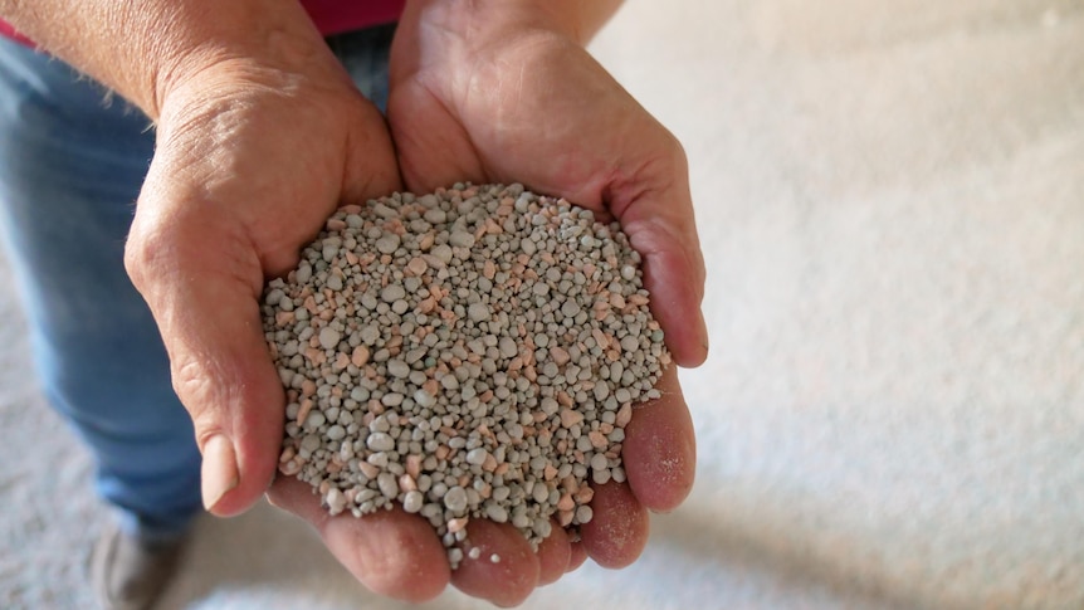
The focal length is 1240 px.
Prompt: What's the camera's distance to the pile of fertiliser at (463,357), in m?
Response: 0.326 m

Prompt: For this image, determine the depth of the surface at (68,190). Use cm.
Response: 37.8 cm

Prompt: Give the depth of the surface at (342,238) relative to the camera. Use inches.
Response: 13.4 in

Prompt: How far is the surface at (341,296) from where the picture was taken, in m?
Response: 0.330 m

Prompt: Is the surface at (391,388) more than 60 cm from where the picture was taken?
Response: no

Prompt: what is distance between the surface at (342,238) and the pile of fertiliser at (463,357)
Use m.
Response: 0.049 m

